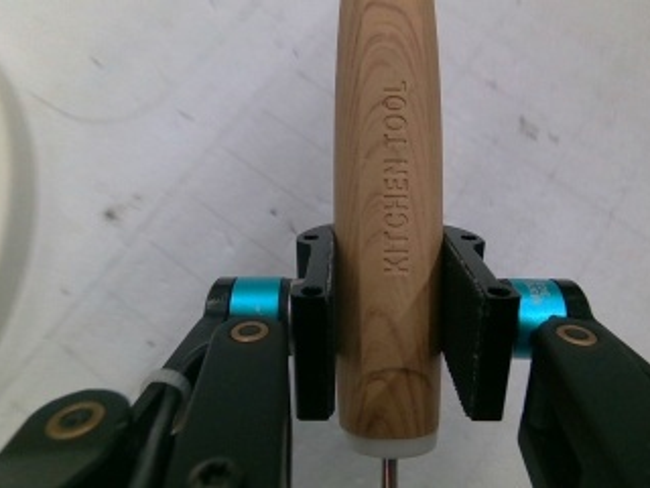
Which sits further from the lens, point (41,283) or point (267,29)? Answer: point (267,29)
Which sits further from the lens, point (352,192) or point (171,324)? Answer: point (171,324)
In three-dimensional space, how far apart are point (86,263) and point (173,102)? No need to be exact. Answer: 0.06 m
